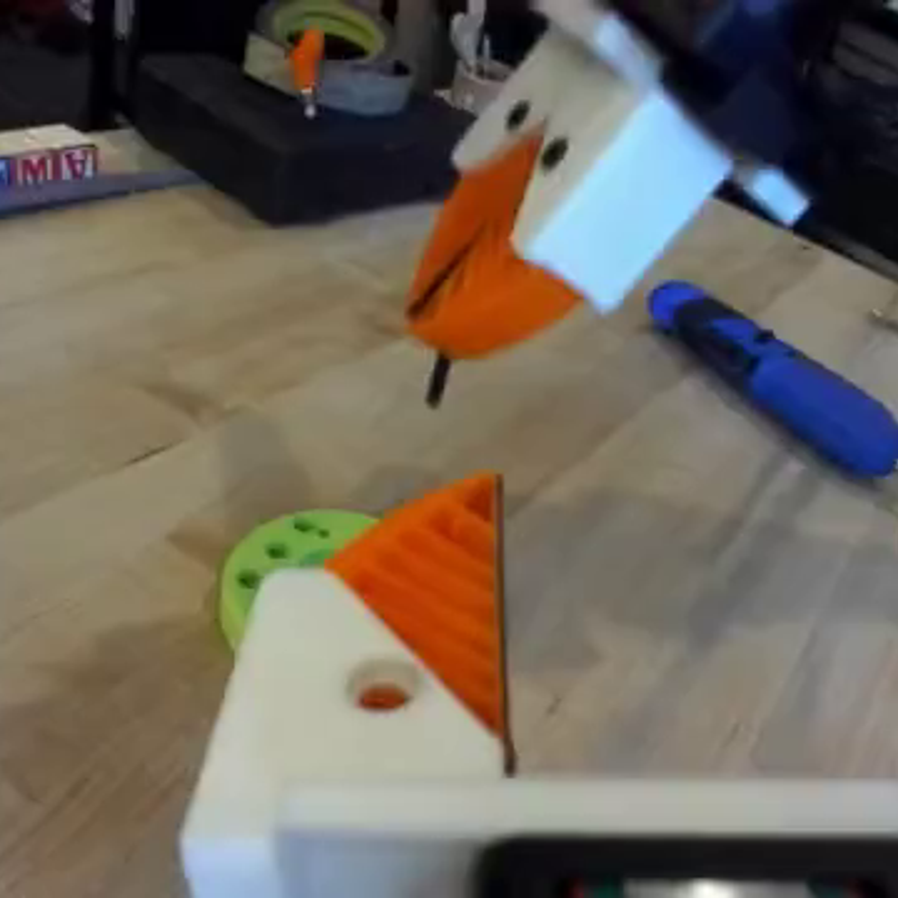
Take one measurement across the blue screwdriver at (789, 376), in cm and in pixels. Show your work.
Real size: about 4.5 cm
Edges: (766, 412), (805, 354)
Size in pixels = sqrt((805 - 766)^2 + (412 - 354)^2) = 70 px
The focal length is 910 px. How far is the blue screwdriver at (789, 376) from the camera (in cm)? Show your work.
Depth = focal length * real size / size in pixels = 910 * 4.5 / 70 = 58.5 cm
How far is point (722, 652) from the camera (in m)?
0.41
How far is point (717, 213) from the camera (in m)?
0.94
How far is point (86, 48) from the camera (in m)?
2.99
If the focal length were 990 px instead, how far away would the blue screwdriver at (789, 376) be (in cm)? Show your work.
Depth = focal length * real size / size in pixels = 990 * 4.5 / 70 = 63.6 cm
